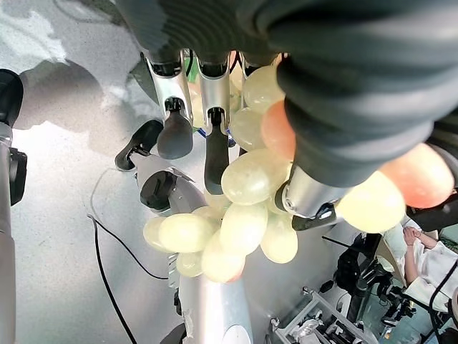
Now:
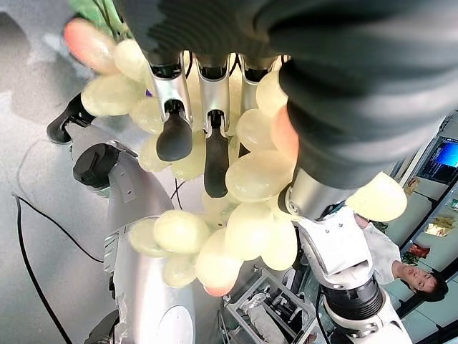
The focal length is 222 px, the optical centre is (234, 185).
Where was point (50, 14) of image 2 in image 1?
[118, 64]
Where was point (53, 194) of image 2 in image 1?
[118, 215]
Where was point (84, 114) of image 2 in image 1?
[144, 144]
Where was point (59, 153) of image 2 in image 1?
[124, 178]
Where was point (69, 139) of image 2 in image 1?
[133, 167]
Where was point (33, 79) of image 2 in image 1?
[105, 119]
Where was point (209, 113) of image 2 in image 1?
moved
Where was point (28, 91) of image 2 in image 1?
[101, 129]
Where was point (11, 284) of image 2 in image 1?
[81, 295]
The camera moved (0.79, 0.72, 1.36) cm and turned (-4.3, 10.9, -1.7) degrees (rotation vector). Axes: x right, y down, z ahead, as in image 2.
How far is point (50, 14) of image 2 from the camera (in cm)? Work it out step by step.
Match in image 1: (118, 64)
Lens distortion: small
Corrected for the turn = (118, 64) rotated by (4.3, -10.9, 1.7) degrees = (54, 18)
Disparity in x = 54 - 50 = 4 px, too small to triangulate
Depth: about 54.0 cm
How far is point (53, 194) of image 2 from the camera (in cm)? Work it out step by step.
Match in image 1: (118, 215)
Lens distortion: small
Corrected for the turn = (118, 215) rotated by (4.3, -10.9, 1.7) degrees = (58, 196)
Disparity in x = 58 - 53 = 5 px, too small to triangulate
Depth: about 74.5 cm
